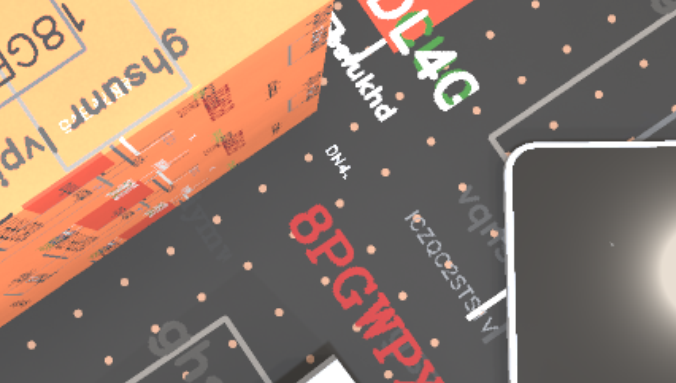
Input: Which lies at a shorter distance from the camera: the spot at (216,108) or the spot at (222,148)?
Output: spot at (216,108)
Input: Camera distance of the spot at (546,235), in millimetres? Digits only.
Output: 512
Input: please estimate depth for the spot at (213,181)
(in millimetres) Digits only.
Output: 518
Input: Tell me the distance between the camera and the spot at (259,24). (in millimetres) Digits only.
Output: 315
